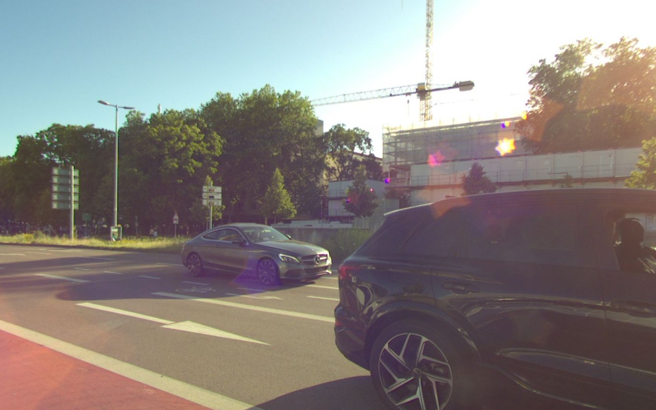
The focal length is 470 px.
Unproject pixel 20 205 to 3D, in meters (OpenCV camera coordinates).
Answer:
(-50.11, 0.13, 73.39)

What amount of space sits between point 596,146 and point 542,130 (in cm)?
897

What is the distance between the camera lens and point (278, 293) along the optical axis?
9.61 m

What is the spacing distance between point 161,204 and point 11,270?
154 feet

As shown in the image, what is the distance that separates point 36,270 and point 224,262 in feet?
25.6

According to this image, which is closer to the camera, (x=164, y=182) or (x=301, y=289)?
(x=301, y=289)

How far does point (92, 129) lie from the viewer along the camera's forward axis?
7593 centimetres

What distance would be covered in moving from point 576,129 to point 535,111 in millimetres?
7603

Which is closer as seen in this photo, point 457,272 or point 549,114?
point 457,272

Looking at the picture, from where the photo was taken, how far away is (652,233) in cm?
355

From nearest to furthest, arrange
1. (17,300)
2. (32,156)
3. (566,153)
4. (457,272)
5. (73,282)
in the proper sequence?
(457,272)
(17,300)
(73,282)
(566,153)
(32,156)

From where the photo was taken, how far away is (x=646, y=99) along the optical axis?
159ft

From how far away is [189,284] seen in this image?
11087 millimetres

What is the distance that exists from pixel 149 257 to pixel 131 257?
0.82 metres

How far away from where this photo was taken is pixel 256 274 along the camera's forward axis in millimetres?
10815

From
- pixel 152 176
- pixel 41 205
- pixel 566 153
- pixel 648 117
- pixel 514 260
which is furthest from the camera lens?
pixel 41 205

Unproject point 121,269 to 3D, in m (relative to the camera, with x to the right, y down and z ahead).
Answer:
(-6.87, 2.06, 15.09)

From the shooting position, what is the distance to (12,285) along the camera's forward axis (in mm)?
11136

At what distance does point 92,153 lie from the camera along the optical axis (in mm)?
75518

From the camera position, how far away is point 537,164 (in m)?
47.4

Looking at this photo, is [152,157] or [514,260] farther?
[152,157]

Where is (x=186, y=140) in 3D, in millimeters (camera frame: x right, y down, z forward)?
(-20581, -8978, 66875)

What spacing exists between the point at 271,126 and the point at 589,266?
77148 mm
